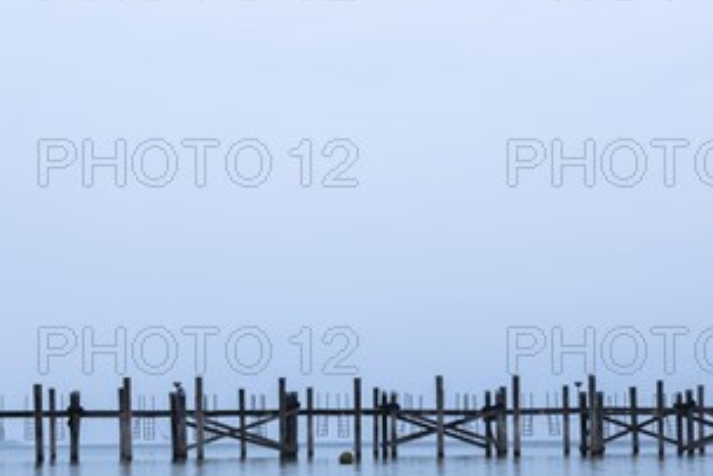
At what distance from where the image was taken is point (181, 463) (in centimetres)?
6443

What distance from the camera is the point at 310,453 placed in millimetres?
68910

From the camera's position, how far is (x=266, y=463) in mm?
67475

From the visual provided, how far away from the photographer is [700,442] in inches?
2864

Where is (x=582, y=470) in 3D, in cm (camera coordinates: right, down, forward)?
(608, 625, 5656)

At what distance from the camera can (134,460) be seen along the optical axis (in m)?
77.0

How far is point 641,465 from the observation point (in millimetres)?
61067

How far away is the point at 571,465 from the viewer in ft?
206

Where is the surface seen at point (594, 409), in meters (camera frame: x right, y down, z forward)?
(7.87, 5.67, 69.62)

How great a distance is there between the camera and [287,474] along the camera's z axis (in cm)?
5404

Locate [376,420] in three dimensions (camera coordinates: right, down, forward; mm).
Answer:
(675, 6232, 71314)

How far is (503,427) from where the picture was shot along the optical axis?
2756 inches

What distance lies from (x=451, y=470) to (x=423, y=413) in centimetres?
1397
